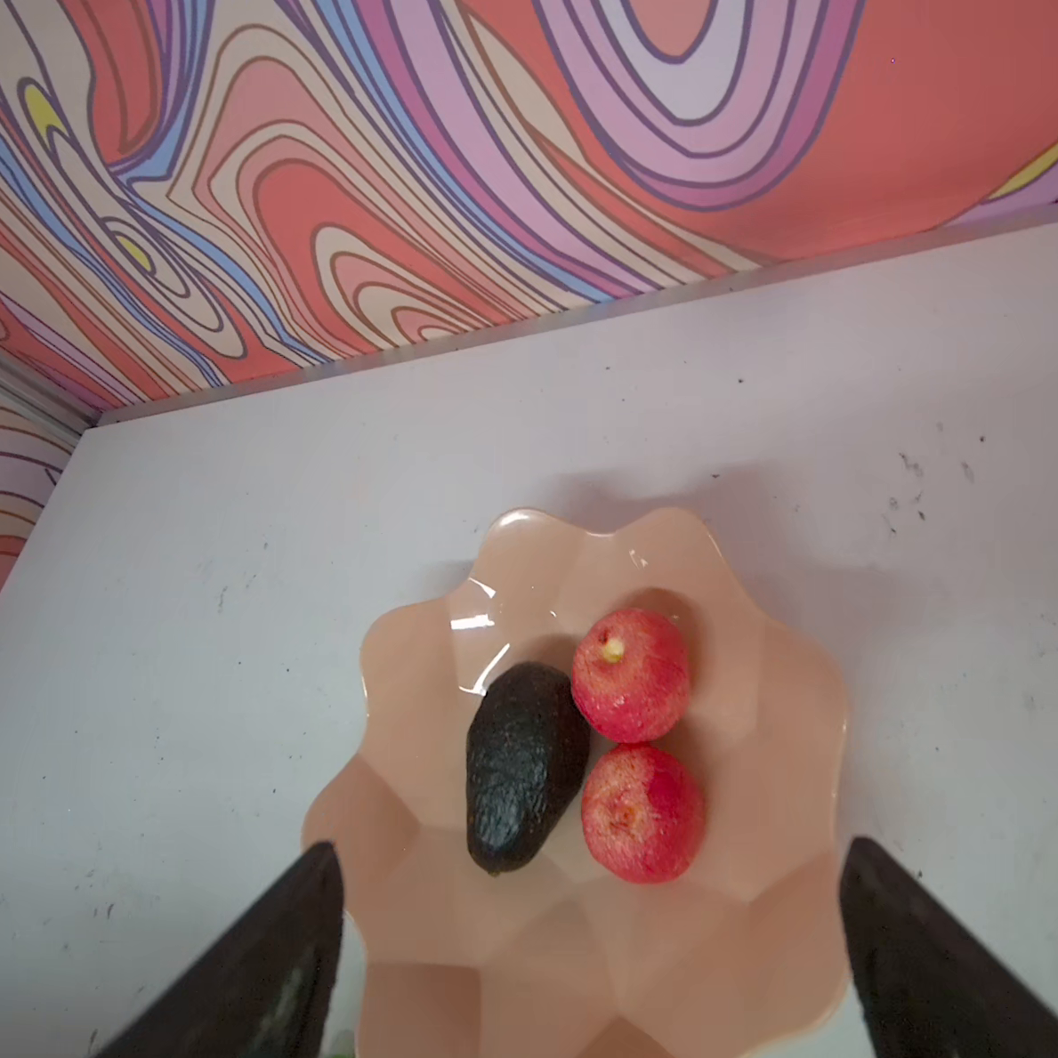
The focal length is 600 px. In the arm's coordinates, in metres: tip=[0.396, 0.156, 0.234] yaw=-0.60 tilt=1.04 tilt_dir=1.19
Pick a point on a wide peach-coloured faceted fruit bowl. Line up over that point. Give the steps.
Wide peach-coloured faceted fruit bowl: at (798, 738)
Where the gripper would land: (736, 896)
Offset right in the picture ≈ 0.036 m
Offset up in the picture ≈ 0.052 m
Picture right, in the arm's axes = (cos(yaw), sin(yaw)) = (cos(-0.60), sin(-0.60)) = (0.825, -0.565)
Picture up, in the arm's axes = (-sin(yaw), cos(yaw)) = (0.565, 0.825)
Move = offset right × picture right + offset up × picture up = 0.036 × (0.825, -0.565) + 0.052 × (0.565, 0.825) = (0.059, 0.023) m
Target = tip + move = (0.396, 0.156) + (0.059, 0.023) = (0.455, 0.179) m
Length of the move = √(0.059² + 0.023²) = 0.063 m
Lined up before the move (within 0.02 m)? 0.063 ≥ 0.02, so no
